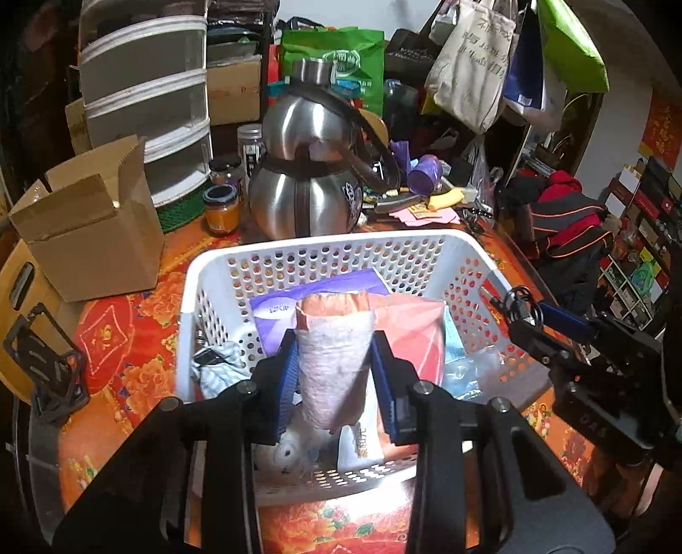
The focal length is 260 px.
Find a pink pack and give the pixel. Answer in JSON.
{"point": [414, 337]}
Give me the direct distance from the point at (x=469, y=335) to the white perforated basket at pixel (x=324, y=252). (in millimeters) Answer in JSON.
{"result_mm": 205}
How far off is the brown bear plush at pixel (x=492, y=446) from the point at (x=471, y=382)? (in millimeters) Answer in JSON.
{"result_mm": null}
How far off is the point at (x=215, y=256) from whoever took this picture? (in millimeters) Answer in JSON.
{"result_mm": 226}
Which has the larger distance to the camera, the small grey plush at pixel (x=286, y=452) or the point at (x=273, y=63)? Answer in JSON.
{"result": "point at (x=273, y=63)"}
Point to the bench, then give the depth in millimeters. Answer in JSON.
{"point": null, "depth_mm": null}
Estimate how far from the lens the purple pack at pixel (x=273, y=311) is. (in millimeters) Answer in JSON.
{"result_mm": 207}
